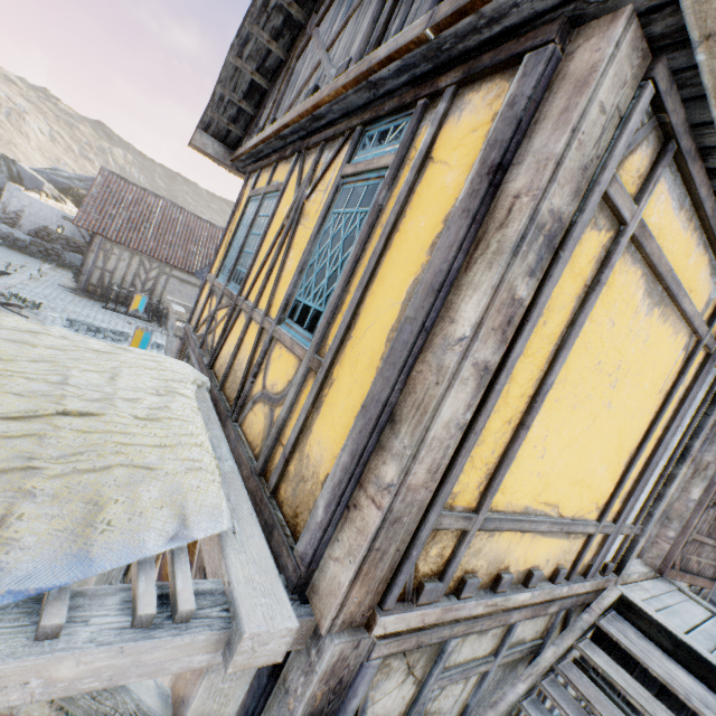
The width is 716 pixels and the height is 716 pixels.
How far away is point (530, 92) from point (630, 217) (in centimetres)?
79

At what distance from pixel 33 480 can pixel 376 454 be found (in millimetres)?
1528

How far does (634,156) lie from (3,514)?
10.2 feet

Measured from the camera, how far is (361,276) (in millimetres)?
2195

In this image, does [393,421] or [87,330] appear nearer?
[393,421]

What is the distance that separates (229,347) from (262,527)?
2238 mm

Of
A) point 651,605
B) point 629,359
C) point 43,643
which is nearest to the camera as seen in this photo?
point 43,643

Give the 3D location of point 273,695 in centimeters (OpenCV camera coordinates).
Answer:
(-44, 174, 185)

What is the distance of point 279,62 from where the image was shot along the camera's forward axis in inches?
197

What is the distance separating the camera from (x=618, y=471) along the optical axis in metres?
2.90

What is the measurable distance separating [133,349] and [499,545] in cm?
373

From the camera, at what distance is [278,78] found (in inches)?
202

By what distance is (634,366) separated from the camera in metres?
2.43

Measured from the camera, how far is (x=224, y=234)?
19.6 ft

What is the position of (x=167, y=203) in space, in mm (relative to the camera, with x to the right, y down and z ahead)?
(-10706, -8697, 20094)

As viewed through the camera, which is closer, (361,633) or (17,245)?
(361,633)

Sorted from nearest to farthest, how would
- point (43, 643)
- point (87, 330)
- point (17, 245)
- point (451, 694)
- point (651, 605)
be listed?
point (43, 643) < point (451, 694) < point (651, 605) < point (87, 330) < point (17, 245)

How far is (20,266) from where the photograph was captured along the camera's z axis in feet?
55.0

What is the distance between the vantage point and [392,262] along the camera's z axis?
80.9 inches

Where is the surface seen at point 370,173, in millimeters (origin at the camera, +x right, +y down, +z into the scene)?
(93, -1329, 2586)

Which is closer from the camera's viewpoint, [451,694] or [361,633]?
[361,633]

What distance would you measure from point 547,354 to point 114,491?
2.27 m

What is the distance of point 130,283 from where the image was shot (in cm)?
1812
